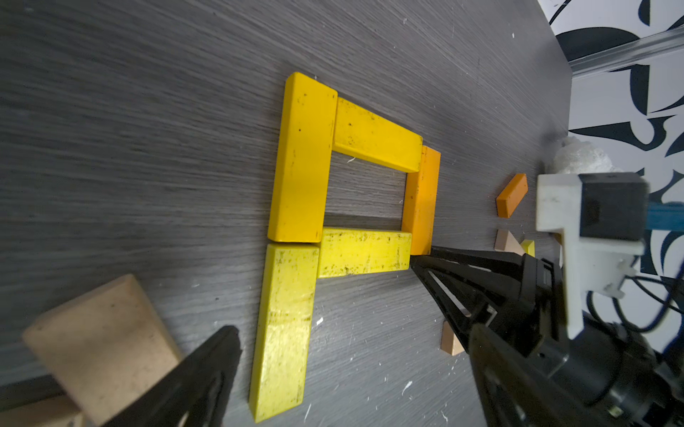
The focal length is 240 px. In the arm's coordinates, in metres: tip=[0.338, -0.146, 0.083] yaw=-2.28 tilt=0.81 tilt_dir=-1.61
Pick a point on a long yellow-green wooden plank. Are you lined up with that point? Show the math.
Long yellow-green wooden plank: at (286, 307)
Going straight down, the gripper lands at: (289, 300)
Offset right in the picture: about -0.001 m
Offset up in the picture: about -0.003 m
Picture right, in the arm's axes = (cos(yaw), sin(yaw)) = (cos(-2.28), sin(-2.28)) = (-0.651, -0.759)
Picture up, in the arm's axes = (-sin(yaw), cos(yaw)) = (0.759, -0.651)
Move = offset right * picture right + offset up * picture up = -0.001 * (-0.651, -0.759) + (-0.003) * (0.759, -0.651) = (-0.002, 0.003) m
Target = tip + move = (0.338, -0.146) + (-0.002, 0.003) = (0.336, -0.143) m
Length of the move = sqrt((-0.002)^2 + 0.003^2) = 0.004 m
Lined up (within 0.02 m)? 0.004 < 0.02, so yes
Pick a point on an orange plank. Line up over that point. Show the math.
Orange plank: at (421, 181)
Going straight down, the gripper lands at: (289, 300)
Offset right in the picture: about 0.122 m
Offset up in the picture: about 0.070 m
Picture right, in the arm's axes = (cos(yaw), sin(yaw)) = (cos(-2.28), sin(-2.28)) = (-0.651, -0.759)
Picture up, in the arm's axes = (-sin(yaw), cos(yaw)) = (0.759, -0.651)
Move = offset right * picture right + offset up * picture up = 0.122 * (-0.651, -0.759) + 0.070 * (0.759, -0.651) = (-0.026, -0.138) m
Target = tip + move = (0.338, -0.146) + (-0.026, -0.138) = (0.312, -0.284) m
Length of the move = sqrt((-0.026)^2 + (-0.138)^2) = 0.140 m
Lined up before the move (within 0.02 m)? 0.140 >= 0.02, so no
